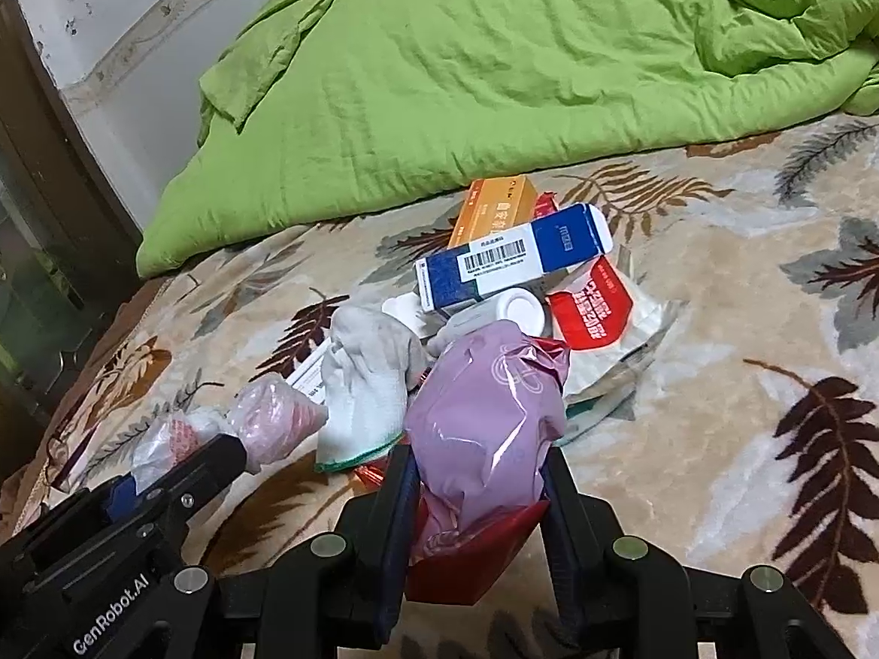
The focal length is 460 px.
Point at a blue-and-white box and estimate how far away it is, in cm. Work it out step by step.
Location: (479, 269)
Endpoints: (418, 289), (607, 224)
Size in pixels = sqrt((607 - 418)**2 + (289 - 224)**2) = 200 px
True size ~ 11.8 cm
Depth = focal length * true size / size in pixels = 460 * 11.8 / 200 = 27.1 cm
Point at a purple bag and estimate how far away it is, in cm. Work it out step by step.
Location: (483, 421)
Endpoints: (409, 438), (550, 443)
Size in pixels = sqrt((550 - 409)**2 + (443 - 438)**2) = 141 px
True size ~ 3.6 cm
Depth = focal length * true size / size in pixels = 460 * 3.6 / 141 = 11.7 cm
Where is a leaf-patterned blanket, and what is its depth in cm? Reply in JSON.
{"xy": [855, 408], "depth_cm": 16.3}
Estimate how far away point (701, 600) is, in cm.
6.7
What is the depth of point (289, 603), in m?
0.063
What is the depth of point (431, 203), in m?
0.505
